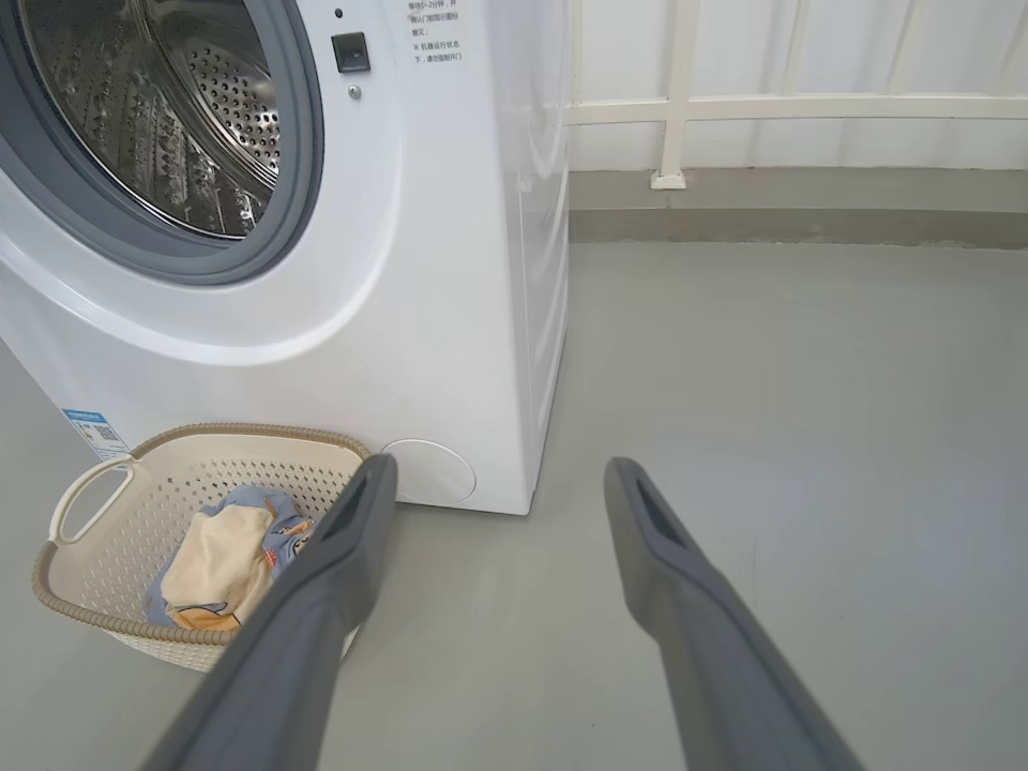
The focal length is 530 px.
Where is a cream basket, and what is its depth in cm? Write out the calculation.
Pixel: (95, 569)
Endpoints: (101, 629), (253, 425)
Span in the image = √((253 - 101)² + (629 - 425)²) = 254 px
Actual span ≈ 22.6 cm
Depth = focal length × actual span / span in the image = 530 × 22.6 / 254 = 47.2 cm
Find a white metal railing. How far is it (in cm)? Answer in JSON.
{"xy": [1000, 105], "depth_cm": 88.5}
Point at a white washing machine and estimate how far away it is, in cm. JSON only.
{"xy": [243, 183], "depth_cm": 55.4}
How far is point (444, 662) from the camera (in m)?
0.47
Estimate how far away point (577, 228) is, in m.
1.09
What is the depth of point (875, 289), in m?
0.87
